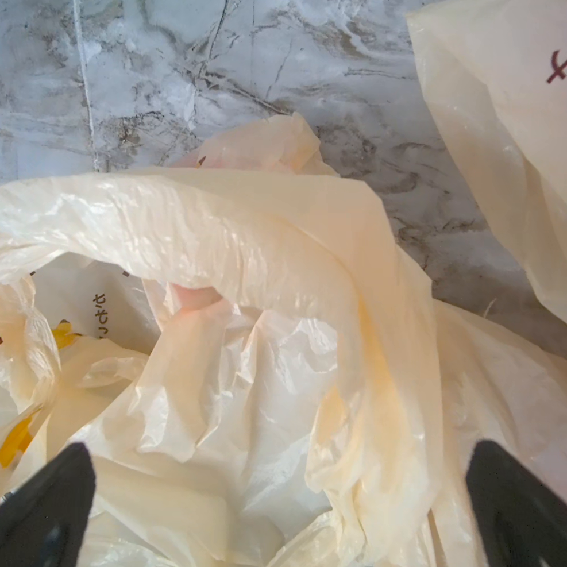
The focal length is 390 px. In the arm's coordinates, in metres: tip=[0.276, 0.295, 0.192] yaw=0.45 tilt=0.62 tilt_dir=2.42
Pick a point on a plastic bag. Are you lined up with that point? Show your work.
Plastic bag: at (262, 401)
Spot straight below the gripper: (353, 350)
Error right in the picture ≈ -0.048 m
Error up in the picture ≈ -0.021 m
Picture right, in the arm's axes = (cos(yaw), sin(yaw)) = (cos(0.45), sin(0.45)) = (0.900, 0.435)
Picture up, in the arm's axes = (-sin(yaw), cos(yaw)) = (-0.435, 0.900)
Move = error right × picture right + error up × picture up = -0.048 × (0.900, 0.435) + (-0.021) × (-0.435, 0.900) = (-0.034, -0.040) m
Goal = tip + move = (0.276, 0.295) + (-0.034, -0.040) = (0.242, 0.255) m
Distance to move = √((-0.034)² + (-0.040)²) = 0.052 m
Lined up (within 0.02 m)? 0.052 ≥ 0.02, so no
